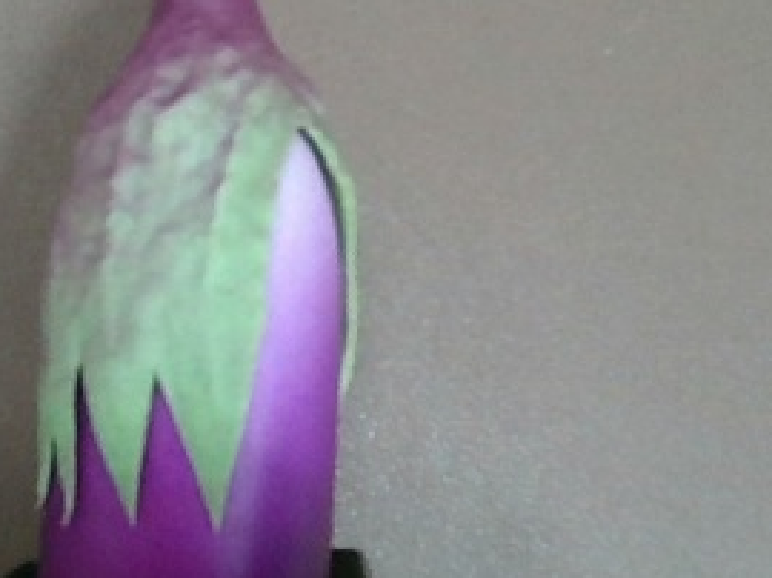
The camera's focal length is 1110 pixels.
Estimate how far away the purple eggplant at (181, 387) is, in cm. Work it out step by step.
True size ≈ 3.3 cm
Edges: (44, 378), (338, 398)
Apparent size = sqrt((338 - 44)^2 + (398 - 378)^2) = 295 px
Distance = focal length * true size / apparent size = 1110 * 3.3 / 295 = 12.4 cm
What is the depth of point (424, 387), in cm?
16.2
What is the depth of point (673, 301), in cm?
17.4
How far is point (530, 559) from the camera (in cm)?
16.9
